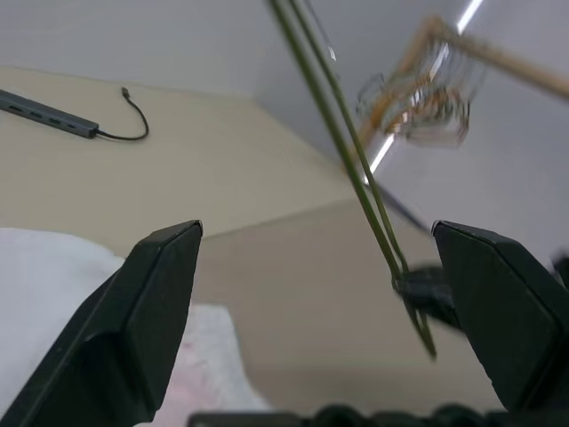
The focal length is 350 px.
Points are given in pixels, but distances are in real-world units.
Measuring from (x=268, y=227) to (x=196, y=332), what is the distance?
0.686ft

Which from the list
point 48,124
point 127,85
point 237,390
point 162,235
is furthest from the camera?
point 127,85

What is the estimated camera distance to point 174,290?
8.1 cm

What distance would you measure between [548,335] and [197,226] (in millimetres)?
86

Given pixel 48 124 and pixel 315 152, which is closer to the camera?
pixel 48 124

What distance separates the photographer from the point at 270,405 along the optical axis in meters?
0.247

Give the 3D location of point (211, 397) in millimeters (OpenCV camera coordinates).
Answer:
(-46, 117, 220)

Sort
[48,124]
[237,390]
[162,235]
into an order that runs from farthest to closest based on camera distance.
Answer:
[48,124] → [237,390] → [162,235]

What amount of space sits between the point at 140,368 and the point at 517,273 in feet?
0.251

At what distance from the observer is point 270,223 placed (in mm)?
456

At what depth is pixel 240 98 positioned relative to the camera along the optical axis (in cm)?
76.8

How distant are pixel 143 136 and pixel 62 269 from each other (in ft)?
0.981

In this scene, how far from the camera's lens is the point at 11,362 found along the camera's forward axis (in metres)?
0.187

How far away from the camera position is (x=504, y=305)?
73 mm

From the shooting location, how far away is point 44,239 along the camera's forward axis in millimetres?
268

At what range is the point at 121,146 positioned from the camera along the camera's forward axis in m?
0.455

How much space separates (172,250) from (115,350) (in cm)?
2.6

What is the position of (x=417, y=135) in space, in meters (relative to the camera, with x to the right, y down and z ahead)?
(0.245, -0.144, 0.636)

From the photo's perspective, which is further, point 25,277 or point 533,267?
point 25,277

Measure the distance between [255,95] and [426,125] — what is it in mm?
371

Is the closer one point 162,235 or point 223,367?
point 162,235

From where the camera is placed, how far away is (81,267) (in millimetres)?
259

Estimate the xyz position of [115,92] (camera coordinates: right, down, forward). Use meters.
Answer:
(-0.278, -0.202, 0.569)
